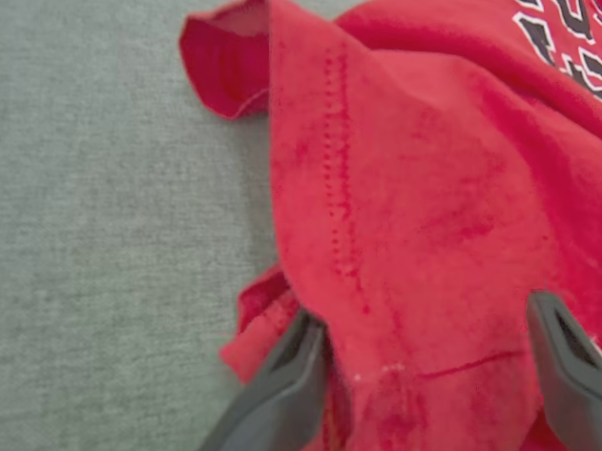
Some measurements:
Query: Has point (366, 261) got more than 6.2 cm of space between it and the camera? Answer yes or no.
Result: Yes
